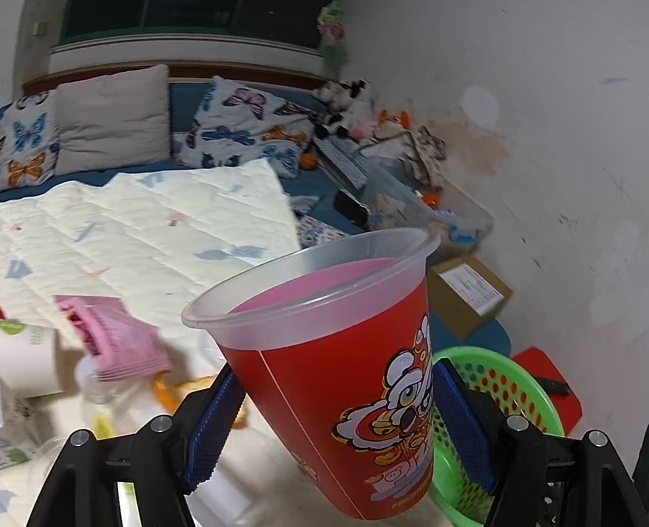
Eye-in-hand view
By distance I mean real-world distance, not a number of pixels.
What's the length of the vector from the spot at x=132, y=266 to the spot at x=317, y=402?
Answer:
12.5 inches
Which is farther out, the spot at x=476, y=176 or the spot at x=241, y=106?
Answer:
The spot at x=241, y=106
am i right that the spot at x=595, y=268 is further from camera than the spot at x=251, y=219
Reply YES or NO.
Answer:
YES
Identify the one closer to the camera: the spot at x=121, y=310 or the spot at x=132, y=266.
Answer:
The spot at x=121, y=310
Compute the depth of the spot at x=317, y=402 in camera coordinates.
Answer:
3.1 inches
